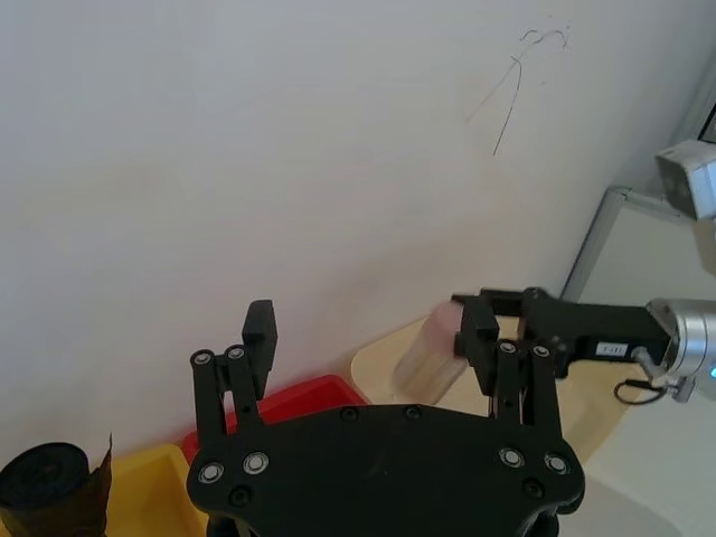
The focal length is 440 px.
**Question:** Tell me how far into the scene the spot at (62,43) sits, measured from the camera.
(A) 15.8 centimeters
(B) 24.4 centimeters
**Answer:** (B)

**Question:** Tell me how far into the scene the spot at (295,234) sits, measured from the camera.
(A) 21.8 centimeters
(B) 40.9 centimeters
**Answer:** (B)

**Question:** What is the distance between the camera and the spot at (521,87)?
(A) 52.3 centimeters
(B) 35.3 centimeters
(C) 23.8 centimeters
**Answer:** (A)

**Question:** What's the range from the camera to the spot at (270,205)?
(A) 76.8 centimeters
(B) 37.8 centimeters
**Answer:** (B)

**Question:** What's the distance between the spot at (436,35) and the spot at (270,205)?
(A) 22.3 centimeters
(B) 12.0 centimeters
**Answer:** (A)

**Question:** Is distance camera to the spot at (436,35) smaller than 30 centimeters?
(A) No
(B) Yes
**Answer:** (A)

